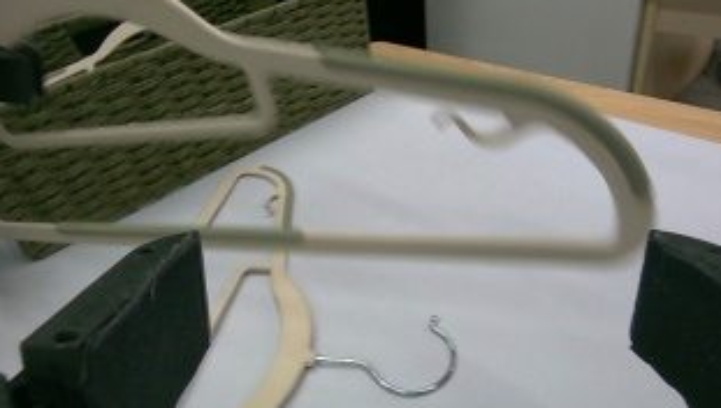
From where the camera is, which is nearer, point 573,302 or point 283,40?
point 573,302

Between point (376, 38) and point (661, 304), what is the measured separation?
156.5cm

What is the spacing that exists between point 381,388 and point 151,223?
0.260 m

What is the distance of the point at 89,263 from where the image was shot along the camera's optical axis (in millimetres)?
393

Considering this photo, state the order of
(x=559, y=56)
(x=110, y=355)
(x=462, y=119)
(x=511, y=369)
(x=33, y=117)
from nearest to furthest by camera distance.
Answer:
(x=110, y=355) → (x=511, y=369) → (x=33, y=117) → (x=462, y=119) → (x=559, y=56)

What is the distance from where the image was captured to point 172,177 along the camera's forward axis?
0.453m

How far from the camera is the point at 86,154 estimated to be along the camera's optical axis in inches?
15.85

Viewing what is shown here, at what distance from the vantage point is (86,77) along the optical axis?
385 millimetres

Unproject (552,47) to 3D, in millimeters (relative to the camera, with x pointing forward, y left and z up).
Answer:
(1539, -590, 479)

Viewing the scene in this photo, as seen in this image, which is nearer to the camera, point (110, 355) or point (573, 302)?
point (110, 355)

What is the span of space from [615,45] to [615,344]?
1.389 m

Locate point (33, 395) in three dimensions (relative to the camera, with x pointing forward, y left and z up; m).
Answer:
(0.061, 0.040, -0.023)

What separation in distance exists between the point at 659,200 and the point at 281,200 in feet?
0.920

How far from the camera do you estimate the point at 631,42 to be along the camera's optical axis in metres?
1.372

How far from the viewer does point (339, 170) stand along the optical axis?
44.6 centimetres

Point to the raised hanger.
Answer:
(348, 68)

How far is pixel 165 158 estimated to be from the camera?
443 mm

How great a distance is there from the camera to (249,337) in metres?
0.303
